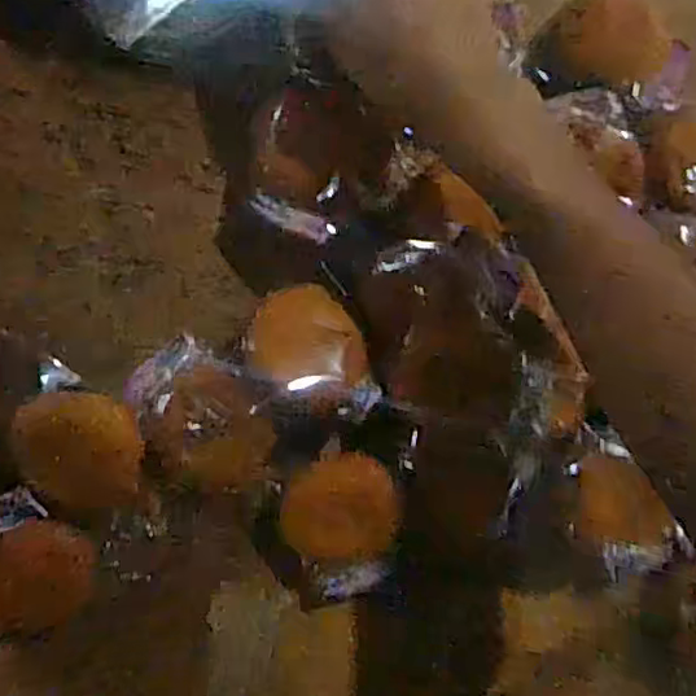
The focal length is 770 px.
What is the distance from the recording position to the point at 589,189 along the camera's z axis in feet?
1.644

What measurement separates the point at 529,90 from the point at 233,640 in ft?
1.364

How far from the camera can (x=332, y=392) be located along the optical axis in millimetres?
485

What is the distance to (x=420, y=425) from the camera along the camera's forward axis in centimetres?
50.3

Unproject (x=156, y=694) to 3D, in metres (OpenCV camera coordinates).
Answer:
(-0.131, 0.237, 0.518)

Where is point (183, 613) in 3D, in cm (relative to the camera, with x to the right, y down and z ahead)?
(-11.2, 18.1, 51.8)

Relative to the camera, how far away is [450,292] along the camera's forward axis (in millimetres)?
477

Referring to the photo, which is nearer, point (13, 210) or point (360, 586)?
point (13, 210)

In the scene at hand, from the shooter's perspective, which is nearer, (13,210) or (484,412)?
(13,210)

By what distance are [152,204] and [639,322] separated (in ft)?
1.052

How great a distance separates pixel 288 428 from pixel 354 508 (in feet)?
0.231

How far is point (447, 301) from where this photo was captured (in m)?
0.480

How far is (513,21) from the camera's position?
1.621 ft

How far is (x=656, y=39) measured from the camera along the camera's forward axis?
50.6 cm

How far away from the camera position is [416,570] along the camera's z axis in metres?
0.522

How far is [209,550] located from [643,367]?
310 mm

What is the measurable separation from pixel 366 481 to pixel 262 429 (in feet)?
0.250

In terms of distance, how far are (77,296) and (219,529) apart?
179mm

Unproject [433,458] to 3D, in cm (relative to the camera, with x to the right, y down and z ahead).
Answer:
(5.7, 7.3, 51.1)

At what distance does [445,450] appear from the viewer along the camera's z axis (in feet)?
1.677
